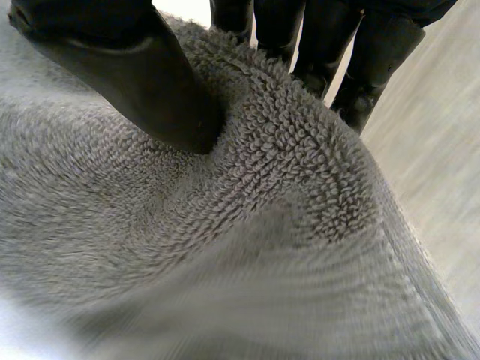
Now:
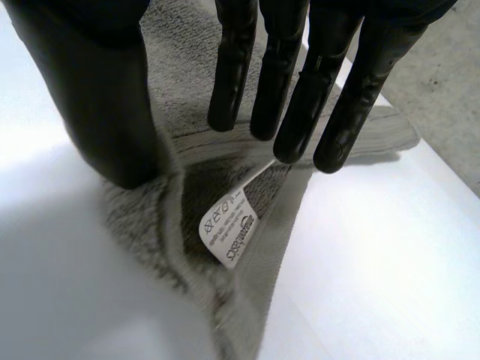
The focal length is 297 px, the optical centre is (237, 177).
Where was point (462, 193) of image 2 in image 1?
out of view
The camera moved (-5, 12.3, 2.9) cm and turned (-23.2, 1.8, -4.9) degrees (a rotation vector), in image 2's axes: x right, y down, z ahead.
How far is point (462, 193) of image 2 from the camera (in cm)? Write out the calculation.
Match in image 1: out of view, so can't triangulate
Estimated depth ≈ 49.2 cm
